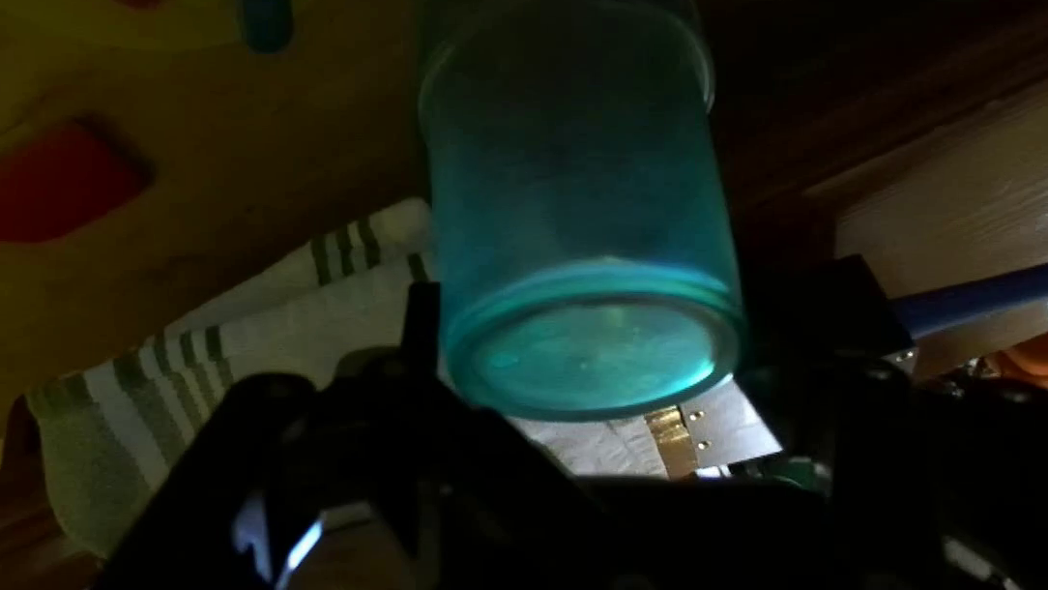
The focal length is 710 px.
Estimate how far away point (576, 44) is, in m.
0.16
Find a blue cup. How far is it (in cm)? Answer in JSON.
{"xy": [583, 194], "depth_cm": 14.1}
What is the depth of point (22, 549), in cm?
32.2
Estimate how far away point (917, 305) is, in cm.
27.0
